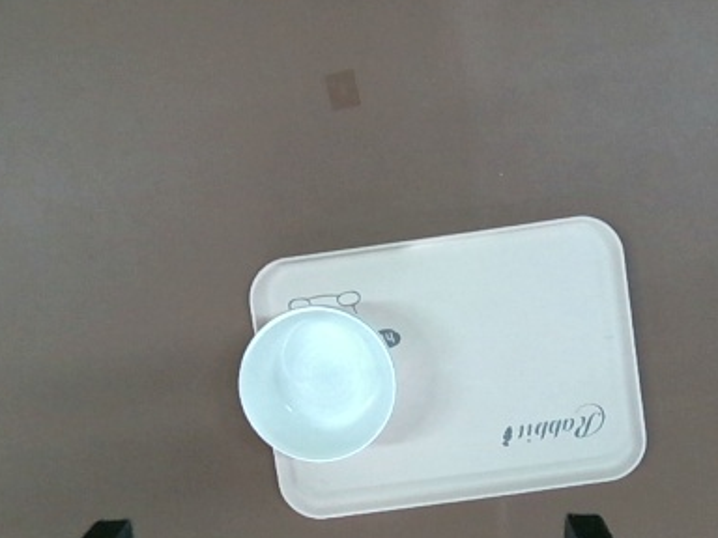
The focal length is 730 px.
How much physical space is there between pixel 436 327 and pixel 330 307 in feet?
0.324

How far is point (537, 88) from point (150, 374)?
0.396 m

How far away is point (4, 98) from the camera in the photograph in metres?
0.608

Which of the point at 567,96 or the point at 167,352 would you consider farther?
the point at 167,352

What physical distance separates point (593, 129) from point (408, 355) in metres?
0.237

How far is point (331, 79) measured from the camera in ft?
1.918

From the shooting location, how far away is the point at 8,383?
627mm

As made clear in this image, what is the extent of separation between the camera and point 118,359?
0.617 metres

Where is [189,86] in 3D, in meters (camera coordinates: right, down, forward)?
(-0.137, -0.148, 0.594)

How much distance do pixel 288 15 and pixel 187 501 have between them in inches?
16.20

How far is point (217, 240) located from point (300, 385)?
5.40 inches

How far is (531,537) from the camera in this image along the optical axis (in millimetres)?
600

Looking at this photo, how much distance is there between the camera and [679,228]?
573mm

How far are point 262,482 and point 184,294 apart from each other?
17.1cm

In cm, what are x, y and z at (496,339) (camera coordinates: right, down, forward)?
(11.3, 5.7, 58.9)

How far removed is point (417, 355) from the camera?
59.5 centimetres

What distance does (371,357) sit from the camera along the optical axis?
573mm

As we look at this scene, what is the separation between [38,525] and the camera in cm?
63.3

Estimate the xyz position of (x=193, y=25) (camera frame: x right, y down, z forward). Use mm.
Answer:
(-133, -198, 590)
